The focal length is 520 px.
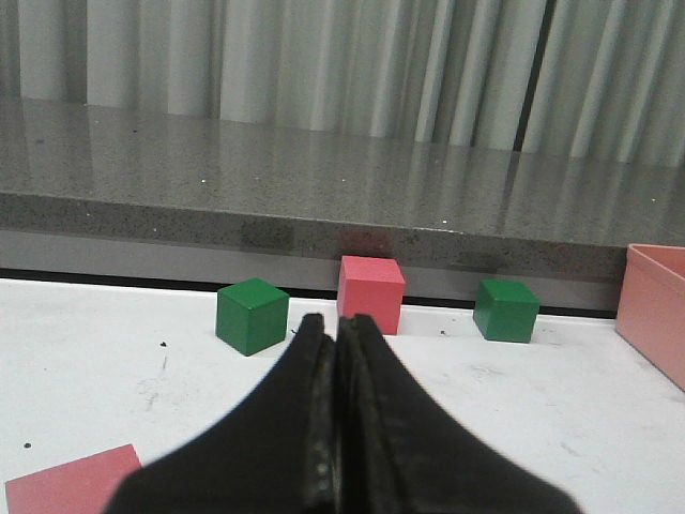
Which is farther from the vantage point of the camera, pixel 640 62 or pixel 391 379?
pixel 640 62

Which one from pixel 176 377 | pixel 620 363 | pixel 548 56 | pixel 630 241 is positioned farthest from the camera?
pixel 548 56

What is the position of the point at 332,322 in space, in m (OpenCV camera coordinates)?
(-0.011, 0.092, 0.541)

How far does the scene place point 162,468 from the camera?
60 millimetres

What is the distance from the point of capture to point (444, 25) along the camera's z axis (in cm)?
109.0

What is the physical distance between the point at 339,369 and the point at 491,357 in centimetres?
43.4

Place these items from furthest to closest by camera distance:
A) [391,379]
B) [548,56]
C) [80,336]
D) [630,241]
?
1. [548,56]
2. [630,241]
3. [80,336]
4. [391,379]

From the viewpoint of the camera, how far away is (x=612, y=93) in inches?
46.49

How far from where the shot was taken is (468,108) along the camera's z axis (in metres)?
1.160

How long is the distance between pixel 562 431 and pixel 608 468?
43mm

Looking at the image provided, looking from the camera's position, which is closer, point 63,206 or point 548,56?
point 63,206

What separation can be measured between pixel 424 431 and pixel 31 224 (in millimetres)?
575

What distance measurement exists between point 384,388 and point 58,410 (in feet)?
1.229

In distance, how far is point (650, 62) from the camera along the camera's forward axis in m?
1.150

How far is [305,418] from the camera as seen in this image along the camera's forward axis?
7.5 cm

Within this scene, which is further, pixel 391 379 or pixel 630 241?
pixel 630 241

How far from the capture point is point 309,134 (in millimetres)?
1077

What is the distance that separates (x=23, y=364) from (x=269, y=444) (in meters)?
0.441

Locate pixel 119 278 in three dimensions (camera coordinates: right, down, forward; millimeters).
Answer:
(-244, 50, 575)

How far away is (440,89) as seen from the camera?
114.9cm

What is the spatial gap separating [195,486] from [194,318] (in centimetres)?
48.4

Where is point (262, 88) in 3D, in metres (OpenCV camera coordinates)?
(-0.170, -0.306, 1.112)

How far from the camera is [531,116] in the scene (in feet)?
3.866
